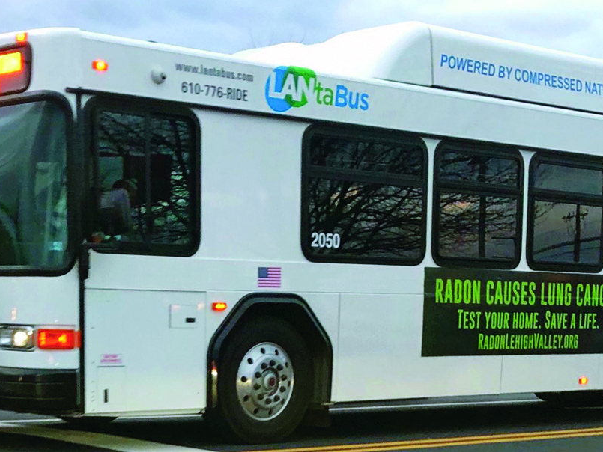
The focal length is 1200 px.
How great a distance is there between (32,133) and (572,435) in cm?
549

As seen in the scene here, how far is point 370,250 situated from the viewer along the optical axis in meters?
9.74

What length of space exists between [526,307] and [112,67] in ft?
15.2

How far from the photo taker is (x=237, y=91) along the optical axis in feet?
29.3

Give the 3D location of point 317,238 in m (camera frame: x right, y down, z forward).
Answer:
(0.12, 0.10, 9.41)

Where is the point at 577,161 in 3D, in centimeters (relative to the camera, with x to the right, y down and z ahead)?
(261, -61, 1140)

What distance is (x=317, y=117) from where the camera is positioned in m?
9.42

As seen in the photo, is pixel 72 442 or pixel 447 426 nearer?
pixel 72 442

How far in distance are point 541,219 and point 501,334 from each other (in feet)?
3.81

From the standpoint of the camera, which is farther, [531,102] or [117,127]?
[531,102]

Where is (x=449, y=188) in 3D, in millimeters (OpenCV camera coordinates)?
(1260, -317, 10262)

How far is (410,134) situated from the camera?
1002 cm

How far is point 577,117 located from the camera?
11.5 m

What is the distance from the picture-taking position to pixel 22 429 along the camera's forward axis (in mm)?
9569

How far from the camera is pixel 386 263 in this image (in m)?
9.81

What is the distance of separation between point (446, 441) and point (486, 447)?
1.15 ft

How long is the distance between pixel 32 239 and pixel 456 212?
3.91 metres

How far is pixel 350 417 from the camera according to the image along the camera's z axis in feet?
38.9

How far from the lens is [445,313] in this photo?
10.2m

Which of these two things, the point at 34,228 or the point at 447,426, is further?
the point at 447,426

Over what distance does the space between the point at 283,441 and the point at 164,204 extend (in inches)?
85.0
